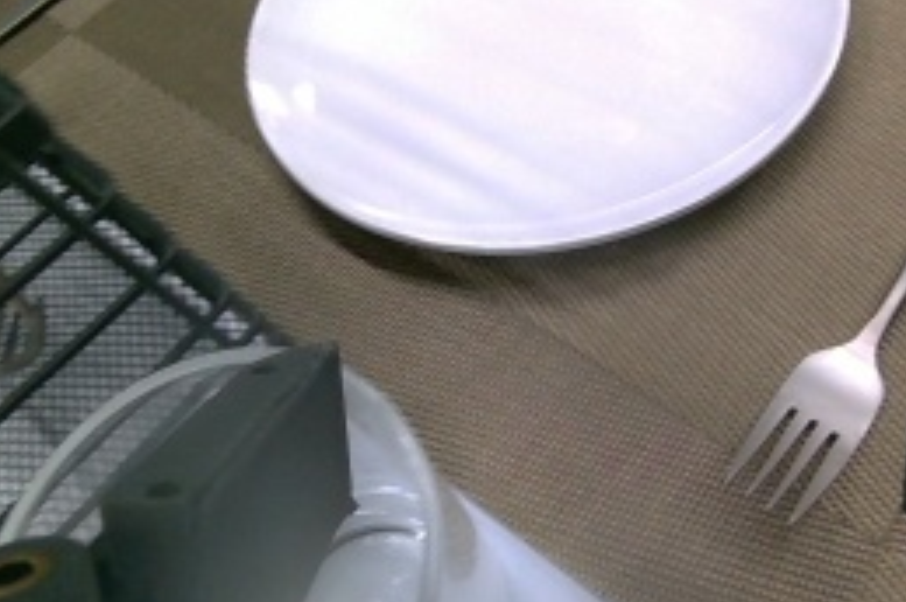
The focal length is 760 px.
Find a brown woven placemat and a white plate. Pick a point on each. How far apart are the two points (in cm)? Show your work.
Brown woven placemat: pixel (582, 369), depth ≈ 21.3 cm
White plate: pixel (529, 75), depth ≈ 25.8 cm
Difference across the image ≈ 9.9 cm
Depth difference = 25.8 − 21.3 = 4.5 cm
Straight-line distance = √(difference across the image² + depth difference²) = √(9.9² + 4.5²) = 10.9 cm
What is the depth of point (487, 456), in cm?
20.4
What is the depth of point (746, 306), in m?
0.215
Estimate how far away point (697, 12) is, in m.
0.261
